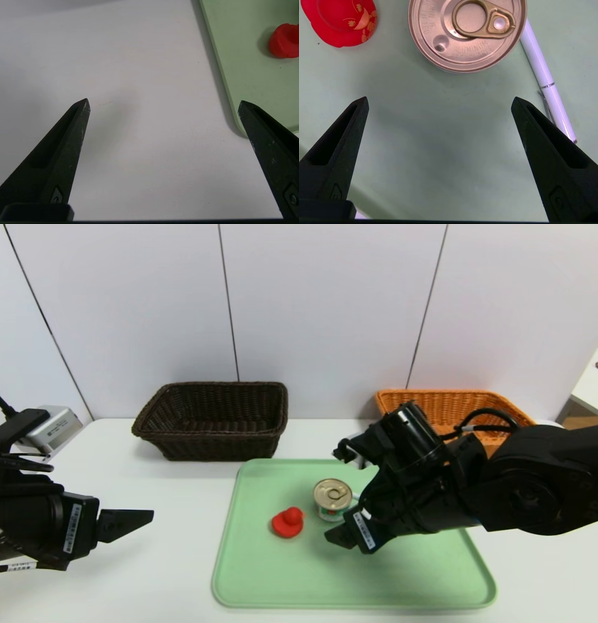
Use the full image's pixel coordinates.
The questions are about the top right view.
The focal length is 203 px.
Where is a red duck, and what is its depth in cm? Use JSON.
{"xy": [341, 20], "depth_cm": 12.6}
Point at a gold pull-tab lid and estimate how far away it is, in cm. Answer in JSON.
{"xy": [467, 34], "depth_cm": 11.7}
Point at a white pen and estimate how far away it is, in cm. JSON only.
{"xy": [546, 84], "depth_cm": 14.3}
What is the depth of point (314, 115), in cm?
16.6
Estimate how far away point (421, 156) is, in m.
0.164
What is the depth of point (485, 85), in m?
0.154
